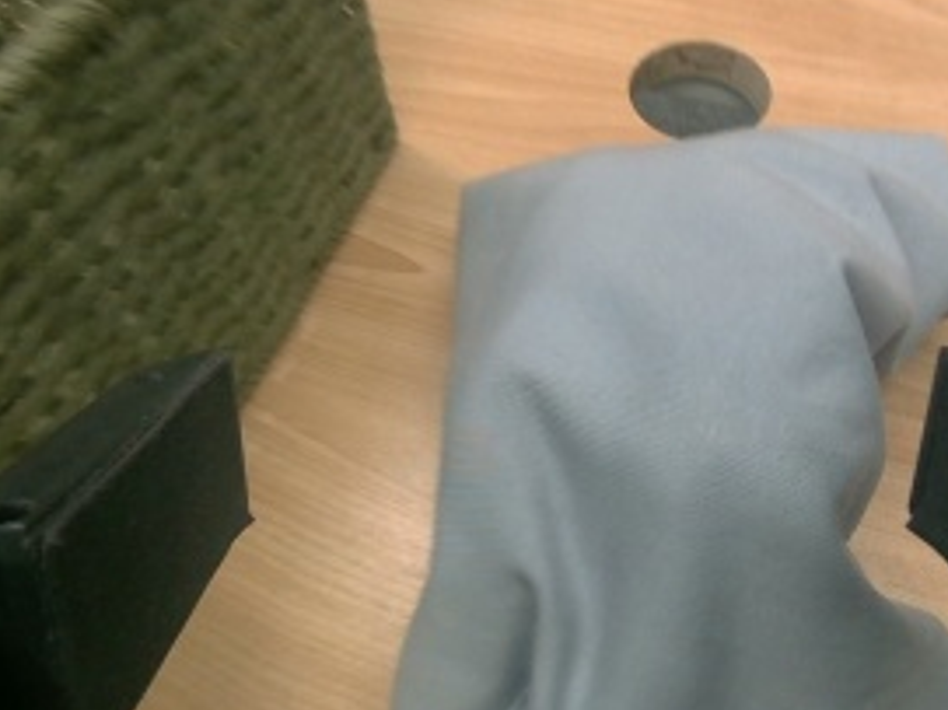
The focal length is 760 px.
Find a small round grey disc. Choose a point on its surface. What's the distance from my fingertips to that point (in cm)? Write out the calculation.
Where the fingertips would meet: pixel (573, 372), depth ≈ 11.2 cm
Small round grey disc: pixel (701, 85), depth ≈ 27.3 cm
Ahead = object depth - fingertip depth = 27.3 - 11.2 = 16.1 cm
Right of the fingertips ≈ 5.9 cm
Down from the fingertips ≈ -9.4 cm
Total distance = √(ahead² + right² + down²) = √(16.1² + 5.9² + (-9.4)²) = 19.6 cm
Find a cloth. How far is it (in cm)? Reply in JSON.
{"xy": [683, 435], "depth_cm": 11.5}
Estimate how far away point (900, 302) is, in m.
0.145
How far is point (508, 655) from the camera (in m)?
0.127
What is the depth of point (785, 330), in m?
0.121
